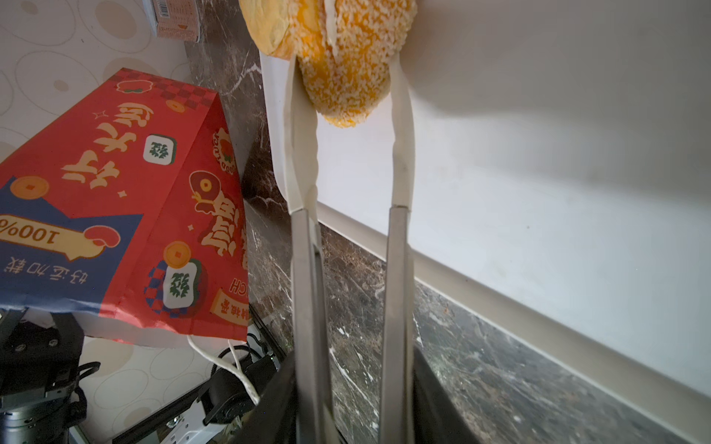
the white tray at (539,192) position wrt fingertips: right by 86 mm, up by 47 mm, forward by 45 mm
